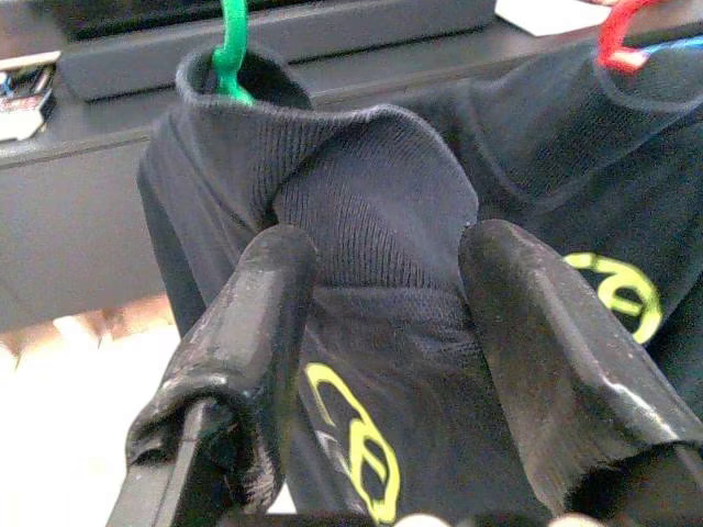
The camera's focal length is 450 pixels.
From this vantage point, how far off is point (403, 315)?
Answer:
10.0 cm.
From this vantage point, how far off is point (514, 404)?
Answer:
7.4 cm.
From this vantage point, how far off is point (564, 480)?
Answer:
6.2 cm.
